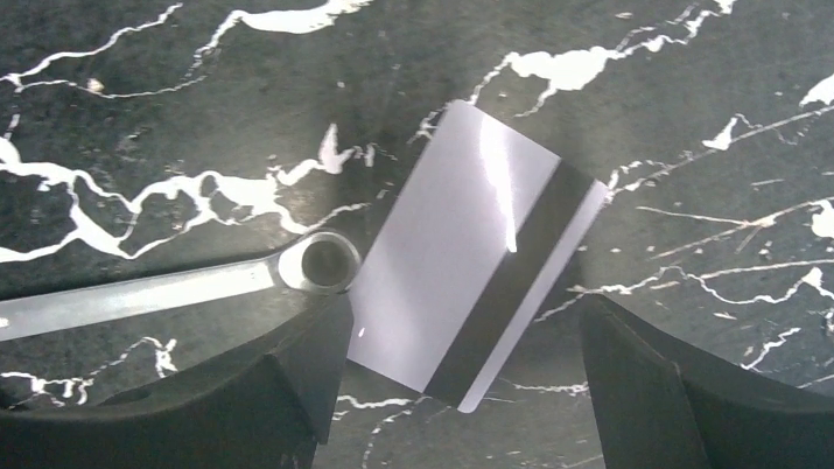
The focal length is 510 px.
viewer distance to the whitish card at column 471, row 280: 6 inches
